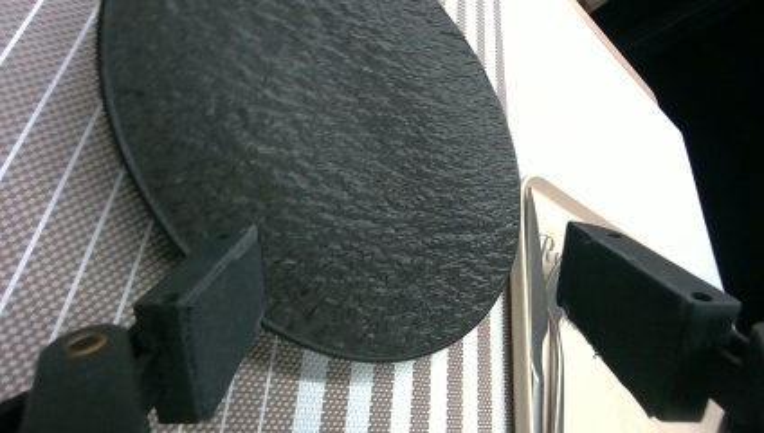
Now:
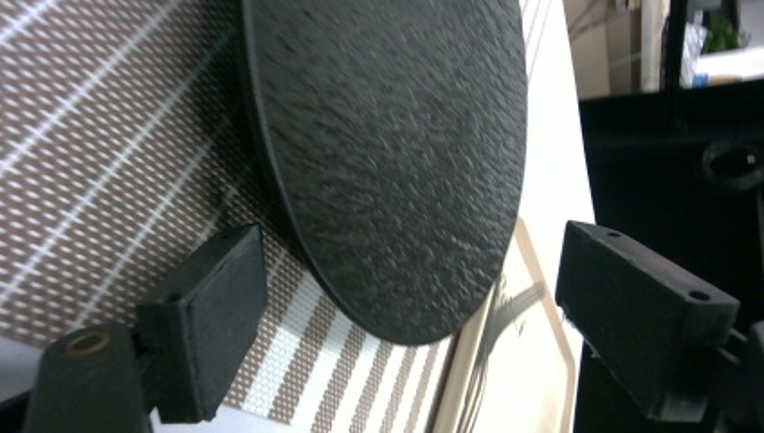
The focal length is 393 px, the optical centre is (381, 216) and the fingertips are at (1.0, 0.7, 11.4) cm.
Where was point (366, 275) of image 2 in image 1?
[350, 314]
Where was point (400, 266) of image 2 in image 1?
[392, 288]
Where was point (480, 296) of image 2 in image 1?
[500, 277]
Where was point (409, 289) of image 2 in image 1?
[409, 305]
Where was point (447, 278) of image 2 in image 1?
[455, 276]
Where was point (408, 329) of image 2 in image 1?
[414, 342]
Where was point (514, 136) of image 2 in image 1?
[486, 110]
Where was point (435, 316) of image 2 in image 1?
[448, 318]
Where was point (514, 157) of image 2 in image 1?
[495, 130]
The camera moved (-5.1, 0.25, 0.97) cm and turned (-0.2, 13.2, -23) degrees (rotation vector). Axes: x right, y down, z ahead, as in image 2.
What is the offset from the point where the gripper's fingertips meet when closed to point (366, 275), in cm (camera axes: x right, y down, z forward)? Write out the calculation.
In image 1: (350, 314)
Lens distortion: small
Corrected for the turn = (350, 314) rotated by (0.2, -13.2, 23) degrees = (219, 278)
Parallax in x = 219 - 366 = -147 px
Pixels from centre = 219 - 381 = -162 px
Depth = (focal length * move right - pixels from centre * move ahead) / parallax = (393 * (-5.1) - (-162) * 0.97) / (-147) = (-2004.3 - (-157.14)) / (-147) = -1847.16 / (-147) = 12.6 cm
Right of the camera = (x - centre x) * depth / focal length = (366 - 381) * 12.6 / 393 = -0.5 cm
Down from the camera = (y - centre y) * depth / focal length = (275 - 216) * 12.6 / 393 = 1.9 cm
Offset = (right, down, depth) - fingertips = (-0.5, 1.9, 12.6) - (1.0, 0.7, 11.4) = (-1.5, 1.2, 1.2) cm
Between the fingers? maybe
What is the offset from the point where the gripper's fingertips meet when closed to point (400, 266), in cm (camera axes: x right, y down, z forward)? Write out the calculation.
In image 1: (392, 288)
Lens distortion: small
Corrected for the turn = (392, 288) rotated by (0.2, -13.2, 23) degrees = (273, 269)
Parallax in x = 273 - 400 = -127 px
Pixels from centre = 273 - 381 = -108 px
Depth = (focal length * move right - pixels from centre * move ahead) / parallax = (393 * (-5.1) - (-108) * 0.97) / (-127) = (-2004.3 - (-104.76)) / (-127) = -1899.54 / (-127) = 15.0 cm
Right of the camera = (x - centre x) * depth / focal length = (400 - 381) * 15.0 / 393 = 0.7 cm
Down from the camera = (y - centre y) * depth / focal length = (266 - 216) * 15.0 / 393 = 1.9 cm
Offset = (right, down, depth) - fingertips = (0.7, 1.9, 15.0) - (1.0, 0.7, 11.4) = (-0.3, 1.2, 3.6) cm
Between the fingers? no
